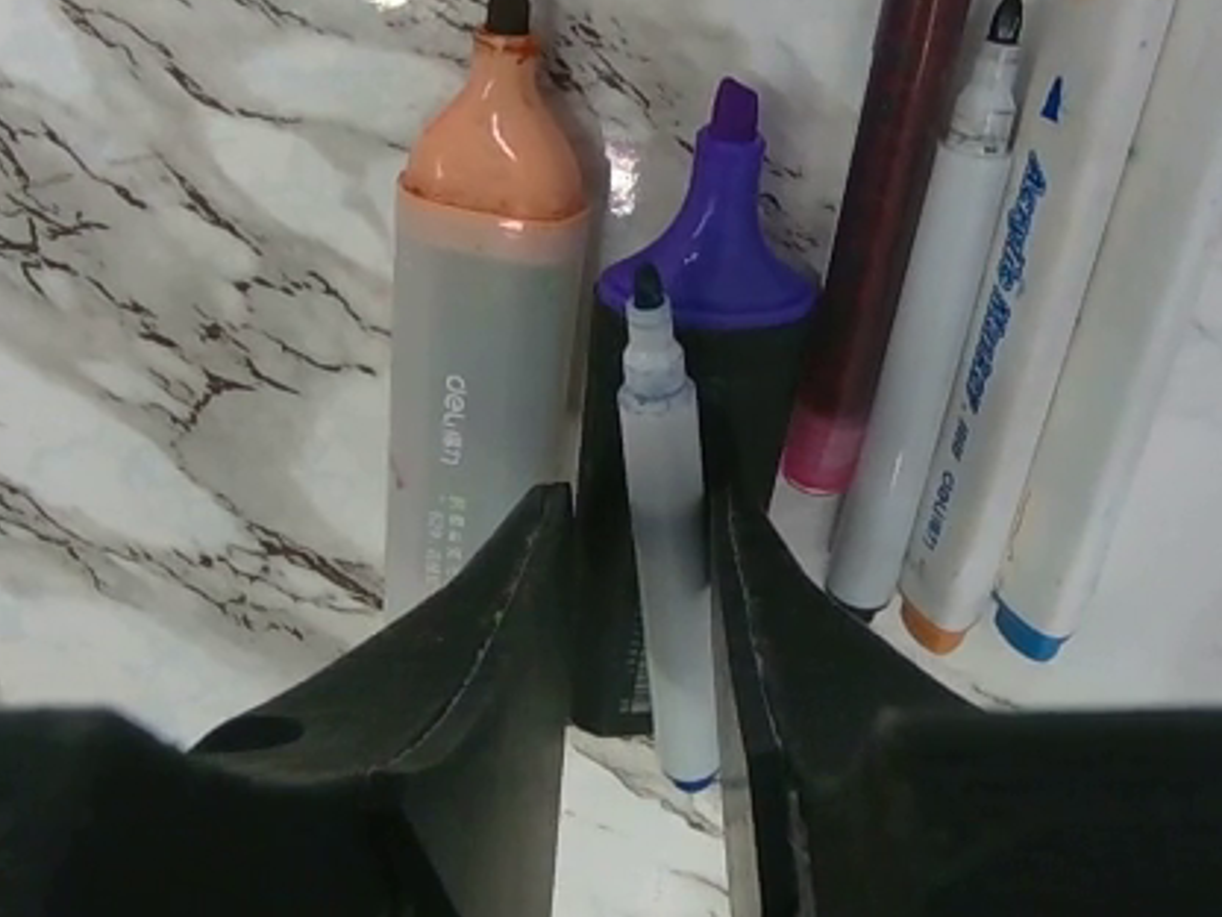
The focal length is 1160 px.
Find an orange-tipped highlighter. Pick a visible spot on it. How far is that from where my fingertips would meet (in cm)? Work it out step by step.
Where the fingertips would meet: at (642, 511), depth ≈ 14.9 cm
Orange-tipped highlighter: at (1108, 22), depth ≈ 12.1 cm
Ahead = object depth − fingertip depth = 12.1 − 14.9 = -2.8 cm
Right of the fingertips ≈ 5.0 cm
Down from the fingertips ≈ -5.5 cm
Total distance = √(ahead² + right² + down²) = √((-2.8)² + 5.0² + (-5.5)²) = 7.9 cm
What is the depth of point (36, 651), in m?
0.204
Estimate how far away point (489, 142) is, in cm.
13.3
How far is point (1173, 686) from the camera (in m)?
0.174
